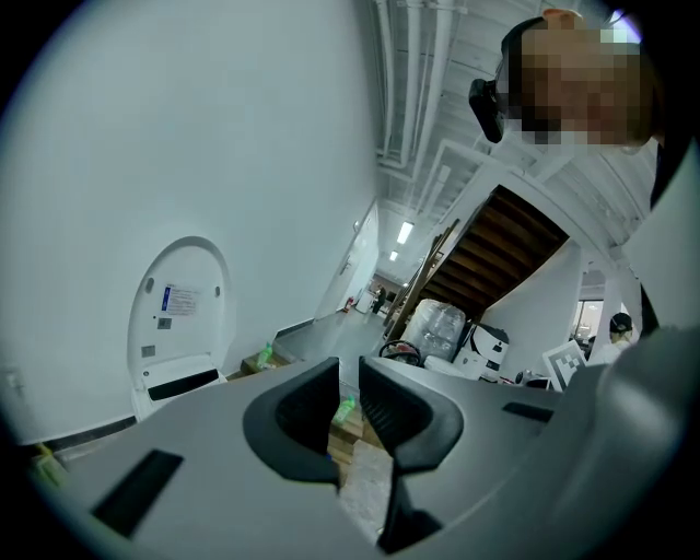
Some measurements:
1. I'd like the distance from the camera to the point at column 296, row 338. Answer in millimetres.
1793
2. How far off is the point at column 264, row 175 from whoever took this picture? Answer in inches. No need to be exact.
25
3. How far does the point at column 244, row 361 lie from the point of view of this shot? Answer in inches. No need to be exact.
44
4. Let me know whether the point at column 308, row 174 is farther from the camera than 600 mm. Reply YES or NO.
YES
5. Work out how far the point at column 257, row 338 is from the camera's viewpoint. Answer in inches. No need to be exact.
47
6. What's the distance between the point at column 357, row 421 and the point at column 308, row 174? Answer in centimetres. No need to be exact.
175
